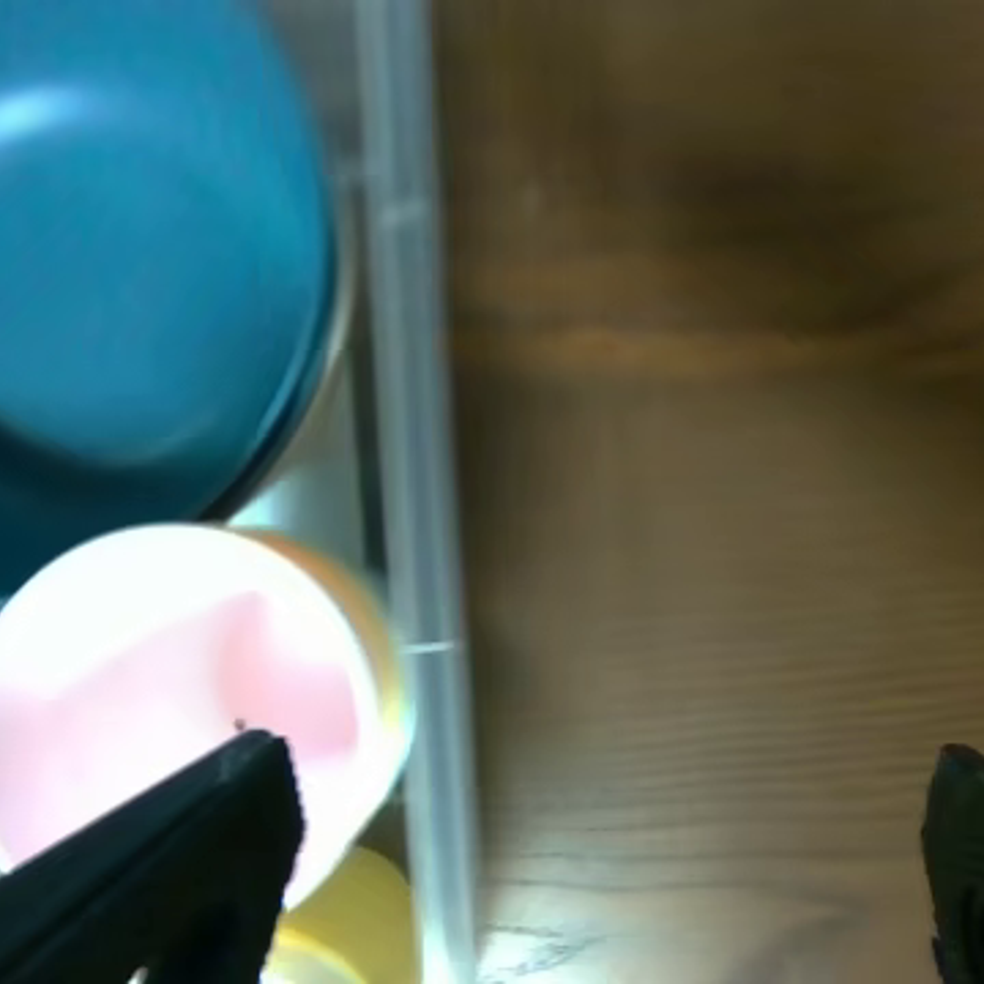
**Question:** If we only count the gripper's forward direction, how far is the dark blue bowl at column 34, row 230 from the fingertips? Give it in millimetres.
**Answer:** 205mm

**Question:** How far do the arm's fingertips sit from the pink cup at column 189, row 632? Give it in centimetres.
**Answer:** 13.0cm

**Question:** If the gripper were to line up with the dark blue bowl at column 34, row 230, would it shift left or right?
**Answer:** left

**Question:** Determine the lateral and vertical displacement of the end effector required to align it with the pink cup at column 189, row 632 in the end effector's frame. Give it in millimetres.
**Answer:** left: 89mm, then down: 36mm

